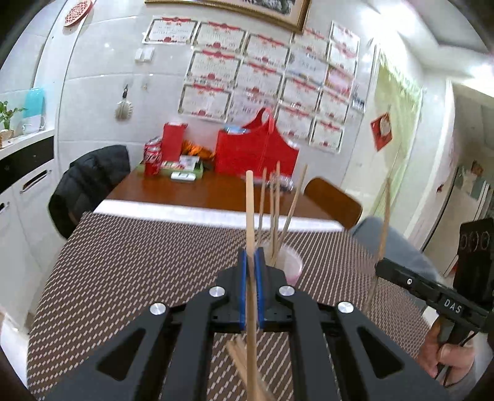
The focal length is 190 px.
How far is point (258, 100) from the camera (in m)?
0.952
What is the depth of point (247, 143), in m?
0.854
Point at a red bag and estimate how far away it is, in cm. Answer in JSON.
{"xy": [253, 151], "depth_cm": 87.6}
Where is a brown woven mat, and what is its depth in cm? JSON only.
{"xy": [139, 262], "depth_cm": 30.3}
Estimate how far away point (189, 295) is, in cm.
27.9
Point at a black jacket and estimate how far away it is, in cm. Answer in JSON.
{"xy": [89, 182], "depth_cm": 45.8}
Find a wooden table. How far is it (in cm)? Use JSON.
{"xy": [200, 191], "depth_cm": 66.7}
